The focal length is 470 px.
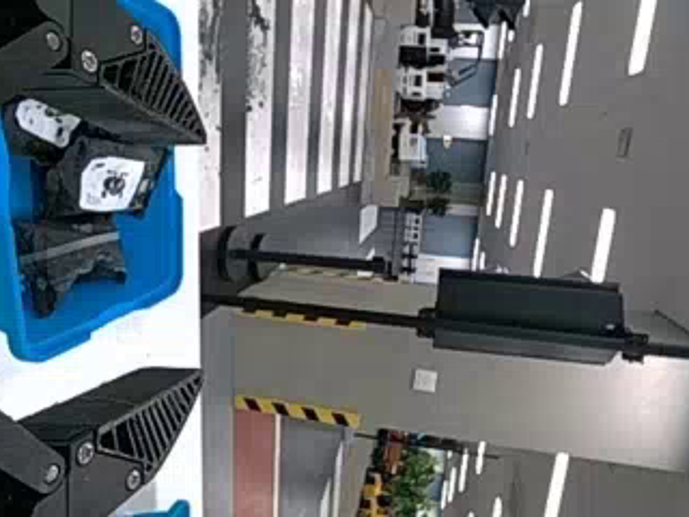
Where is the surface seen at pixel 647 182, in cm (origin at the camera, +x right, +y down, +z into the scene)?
(235.0, -59.5, 348.5)

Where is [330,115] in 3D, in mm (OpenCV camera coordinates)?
(-133, -1407, 4575)

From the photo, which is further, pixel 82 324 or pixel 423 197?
pixel 423 197

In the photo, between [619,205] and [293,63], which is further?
[619,205]

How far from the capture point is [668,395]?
2.389m

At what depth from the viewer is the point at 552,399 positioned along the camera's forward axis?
2527 millimetres

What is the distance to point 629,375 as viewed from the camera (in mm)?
2413

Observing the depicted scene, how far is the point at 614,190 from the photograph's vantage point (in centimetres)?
413.9

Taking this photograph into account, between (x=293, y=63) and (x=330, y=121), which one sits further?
(x=330, y=121)

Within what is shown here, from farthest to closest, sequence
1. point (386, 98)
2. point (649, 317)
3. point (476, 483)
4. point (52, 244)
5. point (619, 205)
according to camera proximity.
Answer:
point (476, 483)
point (386, 98)
point (619, 205)
point (649, 317)
point (52, 244)

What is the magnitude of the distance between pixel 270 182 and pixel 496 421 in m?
2.074

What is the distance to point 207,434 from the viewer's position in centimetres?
263.3

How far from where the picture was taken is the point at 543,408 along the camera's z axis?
2545mm

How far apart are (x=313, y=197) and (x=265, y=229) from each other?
1171 mm

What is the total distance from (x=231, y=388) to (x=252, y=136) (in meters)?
1.535

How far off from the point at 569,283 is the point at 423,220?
11.030 meters

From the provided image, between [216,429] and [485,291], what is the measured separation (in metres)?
1.820

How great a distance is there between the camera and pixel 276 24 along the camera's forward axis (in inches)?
115.90

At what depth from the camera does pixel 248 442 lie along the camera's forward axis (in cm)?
327.3

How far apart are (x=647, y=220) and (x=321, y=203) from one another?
280.8 cm

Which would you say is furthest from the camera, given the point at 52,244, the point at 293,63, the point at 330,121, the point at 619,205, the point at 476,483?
the point at 476,483

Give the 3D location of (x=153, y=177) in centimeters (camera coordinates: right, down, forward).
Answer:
(-21.6, -9.2, 53.8)

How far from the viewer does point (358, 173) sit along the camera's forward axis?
6506mm
